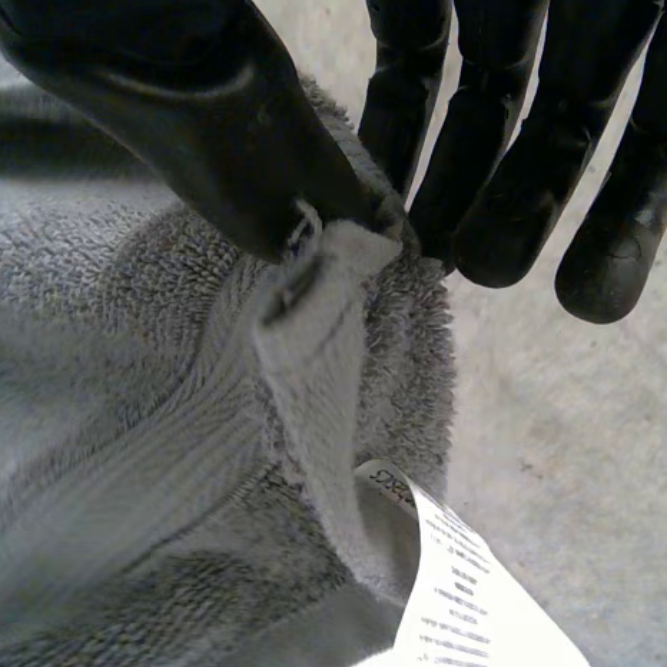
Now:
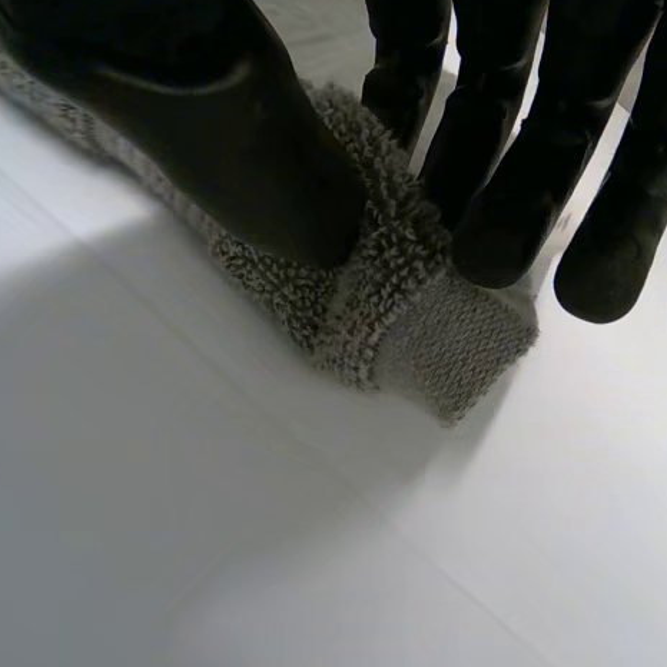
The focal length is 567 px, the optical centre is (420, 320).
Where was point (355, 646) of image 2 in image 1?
out of view
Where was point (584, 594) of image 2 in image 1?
out of view
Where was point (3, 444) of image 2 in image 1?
out of view
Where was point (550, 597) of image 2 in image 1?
out of view
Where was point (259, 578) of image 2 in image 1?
out of view
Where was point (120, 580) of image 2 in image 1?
out of view
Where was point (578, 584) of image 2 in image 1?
out of view
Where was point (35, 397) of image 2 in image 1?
out of view
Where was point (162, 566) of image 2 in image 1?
out of view
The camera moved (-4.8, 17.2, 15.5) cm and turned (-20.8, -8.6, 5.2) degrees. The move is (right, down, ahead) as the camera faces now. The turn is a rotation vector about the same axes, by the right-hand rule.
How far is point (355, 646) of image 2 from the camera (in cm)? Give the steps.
Same point in image 1: out of view, so can't triangulate
Depth by eye ≈ 10.1 cm
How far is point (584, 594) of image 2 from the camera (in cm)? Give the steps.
Same point in image 1: out of view, so can't triangulate
Depth by eye ≈ 14.0 cm
